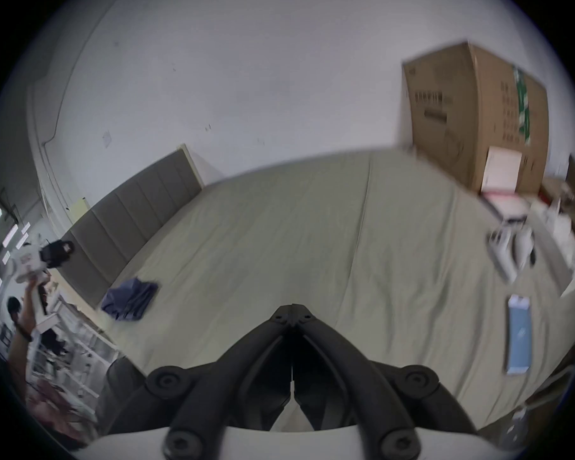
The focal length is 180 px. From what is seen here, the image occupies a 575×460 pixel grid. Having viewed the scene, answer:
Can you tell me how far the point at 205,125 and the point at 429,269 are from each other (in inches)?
53.51

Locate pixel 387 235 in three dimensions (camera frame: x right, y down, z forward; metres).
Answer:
(0.226, 0.012, 0.368)

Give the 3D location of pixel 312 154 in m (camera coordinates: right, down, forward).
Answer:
(0.154, -0.457, 1.029)

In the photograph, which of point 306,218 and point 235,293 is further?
point 306,218

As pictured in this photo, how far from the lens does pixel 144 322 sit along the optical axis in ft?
1.15

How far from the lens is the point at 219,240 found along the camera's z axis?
21.87 inches

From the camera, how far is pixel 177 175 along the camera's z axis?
3.442 ft

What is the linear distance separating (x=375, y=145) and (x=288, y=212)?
2.491ft

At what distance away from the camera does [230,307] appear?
337 millimetres

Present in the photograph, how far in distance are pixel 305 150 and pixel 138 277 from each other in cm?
107.8

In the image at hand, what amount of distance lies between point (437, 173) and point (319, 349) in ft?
2.53

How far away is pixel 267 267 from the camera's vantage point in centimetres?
40.2

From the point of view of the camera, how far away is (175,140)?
1.10 m

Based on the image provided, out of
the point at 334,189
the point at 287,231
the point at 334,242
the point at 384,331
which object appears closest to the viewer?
the point at 384,331

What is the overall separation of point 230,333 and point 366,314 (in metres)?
0.24

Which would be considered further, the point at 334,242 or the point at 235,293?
the point at 334,242

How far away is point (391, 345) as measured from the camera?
198 millimetres

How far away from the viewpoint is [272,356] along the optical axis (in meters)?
0.07

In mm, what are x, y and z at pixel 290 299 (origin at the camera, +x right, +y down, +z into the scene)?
(5, 130, 317)

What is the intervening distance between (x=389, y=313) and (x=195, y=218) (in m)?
0.83

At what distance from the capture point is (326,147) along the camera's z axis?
0.98 meters

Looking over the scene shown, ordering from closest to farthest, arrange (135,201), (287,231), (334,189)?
1. (287,231)
2. (334,189)
3. (135,201)

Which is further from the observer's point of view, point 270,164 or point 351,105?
point 270,164
